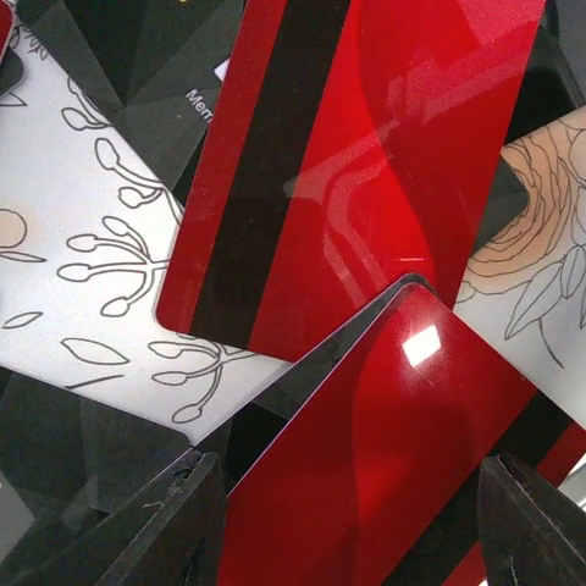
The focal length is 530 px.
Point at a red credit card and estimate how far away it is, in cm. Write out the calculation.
Pixel: (347, 167)
Edges: (213, 123), (484, 202)
Size in pixels = sqrt((484 - 213)^2 + (202 - 123)^2) = 282 px
True size ≈ 5.4 cm
Depth = focal length * true size / size in pixels = 530 * 5.4 / 282 = 10.1 cm
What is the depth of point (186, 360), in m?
0.097
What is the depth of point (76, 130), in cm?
9.1
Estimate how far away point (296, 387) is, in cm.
10.0
